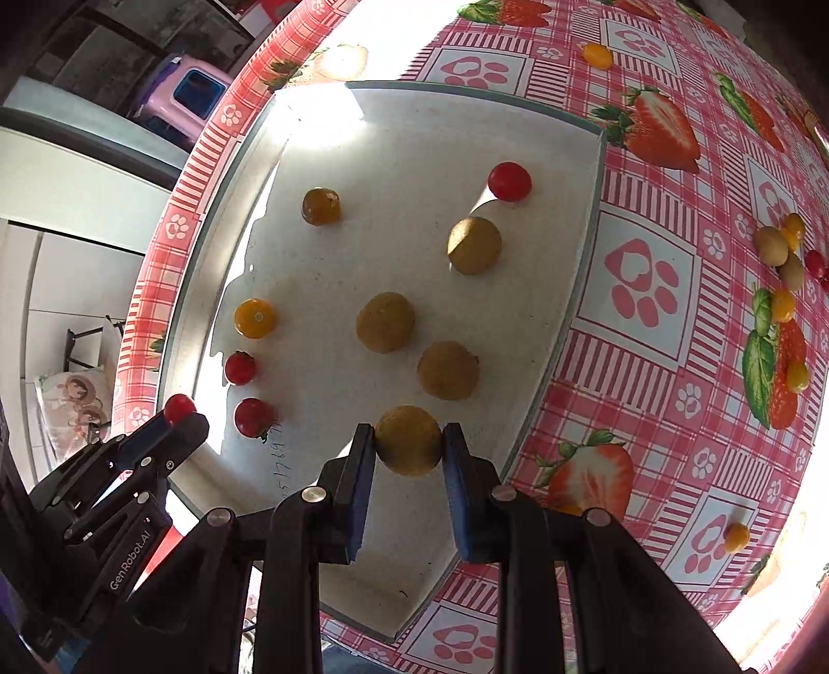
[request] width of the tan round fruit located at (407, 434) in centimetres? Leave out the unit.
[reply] 2.3
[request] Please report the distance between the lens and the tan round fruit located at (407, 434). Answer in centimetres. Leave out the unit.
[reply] 10.7
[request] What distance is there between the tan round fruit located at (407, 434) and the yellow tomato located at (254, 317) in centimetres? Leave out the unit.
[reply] 11.1
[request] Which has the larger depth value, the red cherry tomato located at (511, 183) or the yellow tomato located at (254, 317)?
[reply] yellow tomato
